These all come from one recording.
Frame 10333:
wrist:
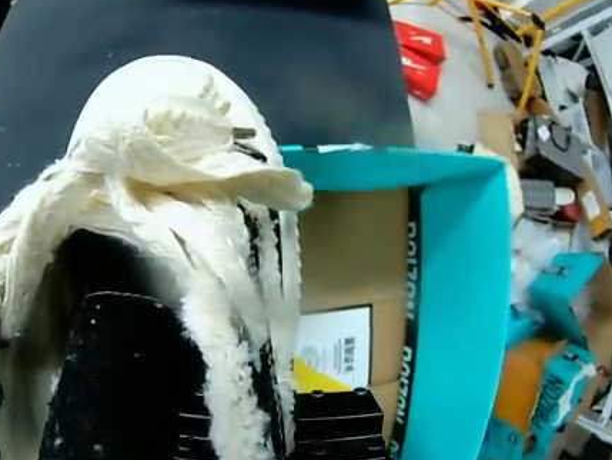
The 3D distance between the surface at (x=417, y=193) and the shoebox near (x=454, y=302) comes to 13 cm.
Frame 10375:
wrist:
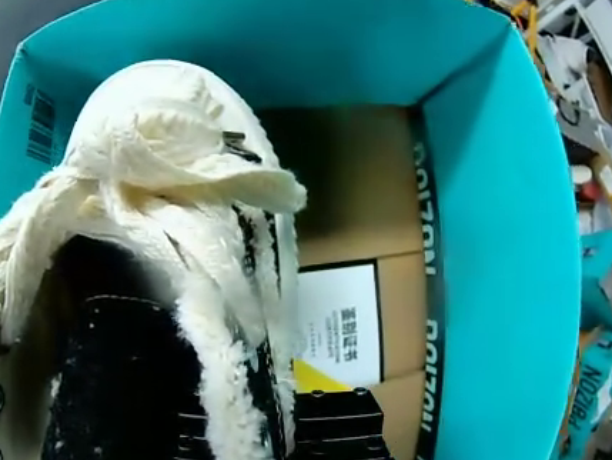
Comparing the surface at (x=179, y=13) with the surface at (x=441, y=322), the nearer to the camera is the surface at (x=179, y=13).
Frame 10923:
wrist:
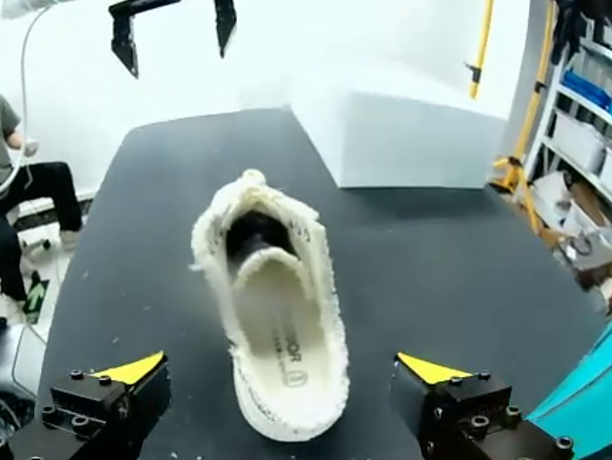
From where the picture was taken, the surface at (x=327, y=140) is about 47 cm away.
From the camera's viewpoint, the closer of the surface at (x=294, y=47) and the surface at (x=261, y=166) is the surface at (x=261, y=166).
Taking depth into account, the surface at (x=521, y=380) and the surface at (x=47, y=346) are 45 cm apart.
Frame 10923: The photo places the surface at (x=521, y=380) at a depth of 21 cm.
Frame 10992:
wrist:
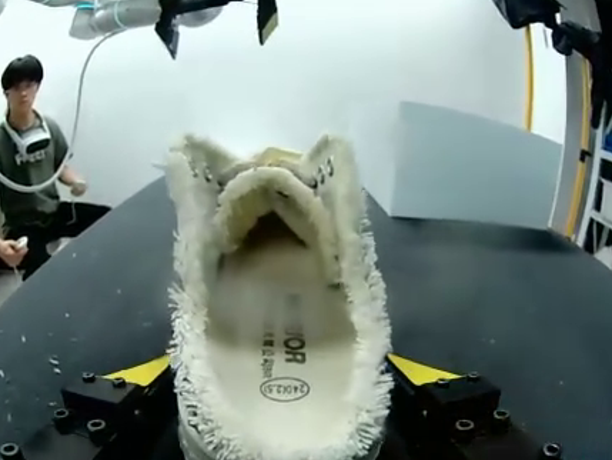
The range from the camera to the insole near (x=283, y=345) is 12 cm.
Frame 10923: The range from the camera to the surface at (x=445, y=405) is 6 cm.
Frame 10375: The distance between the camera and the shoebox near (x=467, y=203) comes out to 20 cm.
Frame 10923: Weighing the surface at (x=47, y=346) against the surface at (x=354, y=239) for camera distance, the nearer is the surface at (x=47, y=346).
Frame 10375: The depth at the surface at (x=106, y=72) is 13 cm.
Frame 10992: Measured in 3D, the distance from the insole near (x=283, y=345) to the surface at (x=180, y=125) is 157 cm.
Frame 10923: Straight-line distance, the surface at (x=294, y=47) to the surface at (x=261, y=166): 123 cm.
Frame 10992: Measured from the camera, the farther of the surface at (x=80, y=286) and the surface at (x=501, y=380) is the surface at (x=80, y=286).
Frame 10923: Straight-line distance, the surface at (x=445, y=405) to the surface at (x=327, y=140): 44 cm.
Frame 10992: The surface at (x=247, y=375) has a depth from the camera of 10 cm.
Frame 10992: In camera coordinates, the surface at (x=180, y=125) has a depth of 142 cm.
